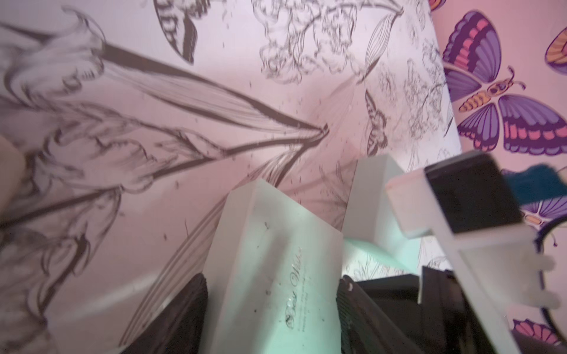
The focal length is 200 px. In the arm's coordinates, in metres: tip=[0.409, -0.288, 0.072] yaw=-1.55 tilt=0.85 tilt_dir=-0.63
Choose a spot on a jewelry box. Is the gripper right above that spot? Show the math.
Jewelry box: at (276, 269)
Spot straight below the gripper: (267, 282)
Error right in the picture ≈ 0.008 m
Error up in the picture ≈ 0.004 m
Picture right, in the arm's axes = (cos(yaw), sin(yaw)) = (cos(-1.55), sin(-1.55)) = (0.021, -1.000)
Picture up, in the arm's axes = (-sin(yaw), cos(yaw)) = (1.000, 0.021)
Move = error right × picture right + error up × picture up = 0.008 × (0.021, -1.000) + 0.004 × (1.000, 0.021) = (0.004, -0.008) m
New position = tip + move = (0.409, -0.288) + (0.004, -0.008) = (0.413, -0.296) m
Length of the move = √(0.004² + (-0.008)²) = 0.009 m
Lined up (within 0.02 m)? 0.009 < 0.02, so yes
